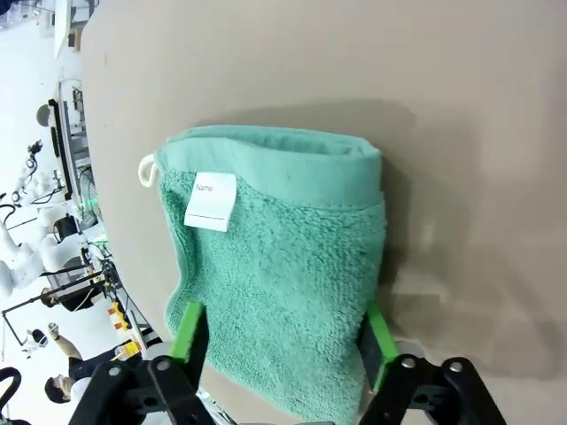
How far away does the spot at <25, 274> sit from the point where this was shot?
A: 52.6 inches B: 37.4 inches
A
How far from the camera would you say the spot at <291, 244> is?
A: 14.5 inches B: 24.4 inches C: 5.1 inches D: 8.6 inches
C
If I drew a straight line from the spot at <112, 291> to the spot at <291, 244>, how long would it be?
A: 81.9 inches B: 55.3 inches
A
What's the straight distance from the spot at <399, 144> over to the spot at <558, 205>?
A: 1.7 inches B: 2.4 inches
B
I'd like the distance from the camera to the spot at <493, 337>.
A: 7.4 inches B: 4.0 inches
B
